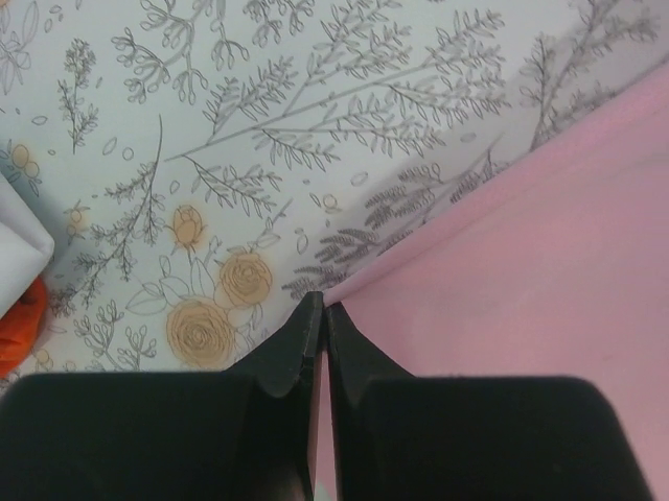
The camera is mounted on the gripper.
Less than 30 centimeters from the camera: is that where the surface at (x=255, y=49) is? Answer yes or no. yes
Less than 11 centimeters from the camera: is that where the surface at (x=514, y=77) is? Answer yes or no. no
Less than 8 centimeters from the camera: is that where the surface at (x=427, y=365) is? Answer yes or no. no
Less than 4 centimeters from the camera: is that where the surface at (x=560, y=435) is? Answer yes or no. yes
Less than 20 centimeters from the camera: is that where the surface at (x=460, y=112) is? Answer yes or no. yes
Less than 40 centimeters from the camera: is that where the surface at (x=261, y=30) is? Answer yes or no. yes
